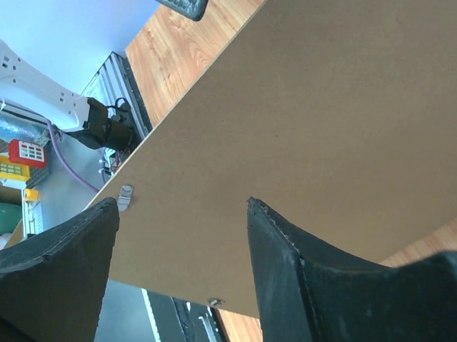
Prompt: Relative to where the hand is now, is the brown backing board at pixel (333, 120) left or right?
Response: Right

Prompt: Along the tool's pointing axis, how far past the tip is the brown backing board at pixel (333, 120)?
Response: 5.8 cm

